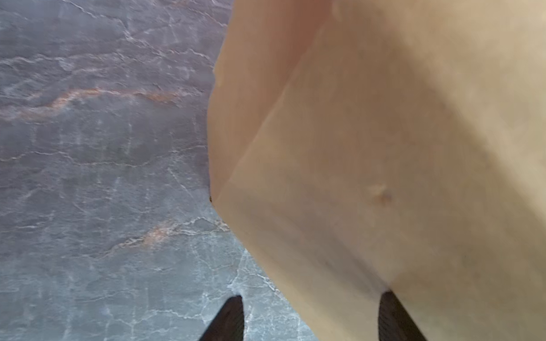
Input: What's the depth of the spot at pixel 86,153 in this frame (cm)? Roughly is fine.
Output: 23 centimetres
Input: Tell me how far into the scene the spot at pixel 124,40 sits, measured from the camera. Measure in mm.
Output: 255 millimetres
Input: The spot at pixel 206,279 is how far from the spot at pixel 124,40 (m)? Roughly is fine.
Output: 0.19 metres
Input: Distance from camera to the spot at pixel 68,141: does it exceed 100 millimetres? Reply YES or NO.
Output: YES
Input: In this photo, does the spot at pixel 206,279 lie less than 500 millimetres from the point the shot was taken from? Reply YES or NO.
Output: YES
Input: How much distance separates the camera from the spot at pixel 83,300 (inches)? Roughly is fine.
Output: 8 inches
